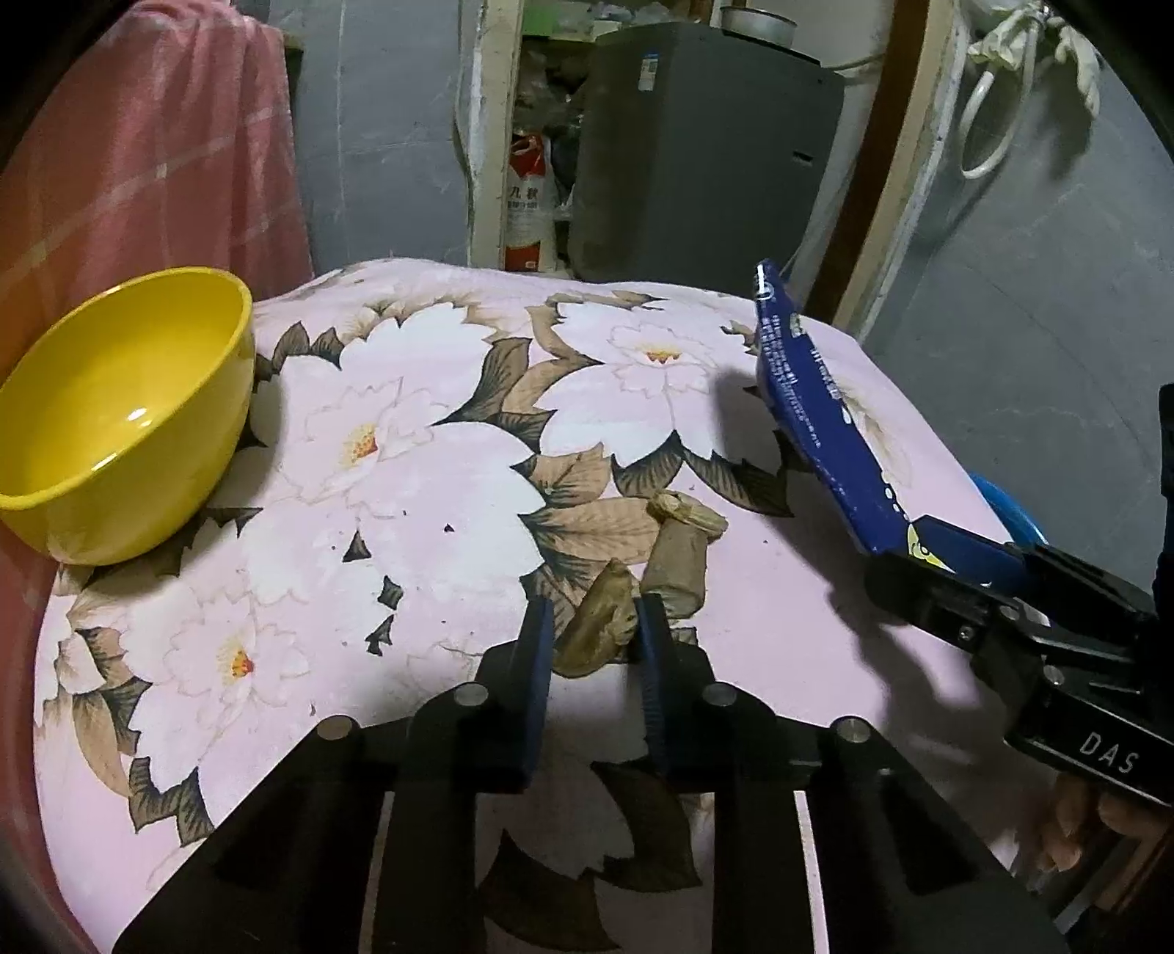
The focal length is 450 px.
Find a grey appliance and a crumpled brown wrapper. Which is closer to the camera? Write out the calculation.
Grey appliance: pixel (698, 147), depth: about 73.3 cm
Crumpled brown wrapper: pixel (599, 624), depth: about 11.9 cm
Comparison: 11.9 < 73.3
Closer: crumpled brown wrapper
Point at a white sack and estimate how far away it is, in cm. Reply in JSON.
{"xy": [529, 206], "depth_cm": 120.4}
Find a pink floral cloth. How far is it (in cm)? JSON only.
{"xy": [412, 470], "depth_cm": 14.6}
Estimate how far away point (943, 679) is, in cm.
11.3
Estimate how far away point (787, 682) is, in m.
0.116
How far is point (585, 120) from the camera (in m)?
0.979
